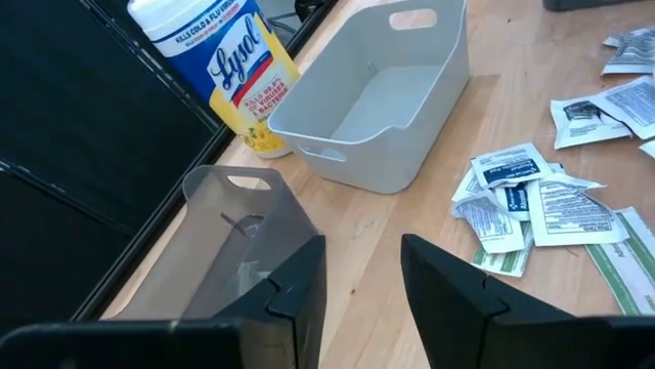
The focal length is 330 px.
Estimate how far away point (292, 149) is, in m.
0.326
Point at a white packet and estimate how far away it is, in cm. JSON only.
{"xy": [571, 219], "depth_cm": 21.8}
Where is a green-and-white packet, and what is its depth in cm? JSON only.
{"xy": [624, 259], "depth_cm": 19.7}
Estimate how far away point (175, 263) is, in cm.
33.0
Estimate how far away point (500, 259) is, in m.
0.225
